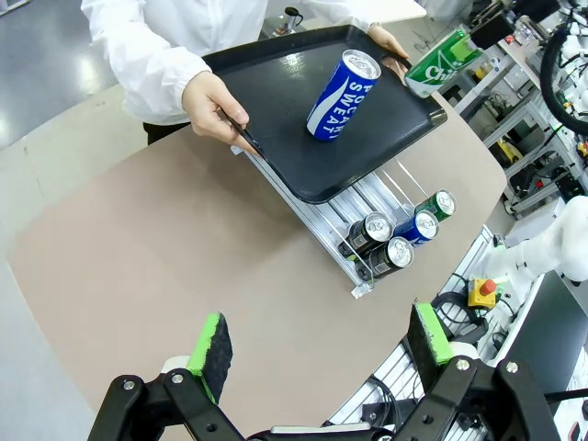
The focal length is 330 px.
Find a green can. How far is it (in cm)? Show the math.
Position in the image: (439, 204)
Edges: (429, 197), (444, 219)
Size in the image = √((444 − 429)² + (219 − 197)²) = 27 px
Actual size ≈ 4.8 cm
Depth = focal length × actual size / size in the image = 330 × 4.8 / 27 = 58.7 cm
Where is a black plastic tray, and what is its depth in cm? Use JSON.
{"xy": [277, 77], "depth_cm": 53.7}
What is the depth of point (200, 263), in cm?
54.5
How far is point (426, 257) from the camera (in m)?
0.689
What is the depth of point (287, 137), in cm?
49.6
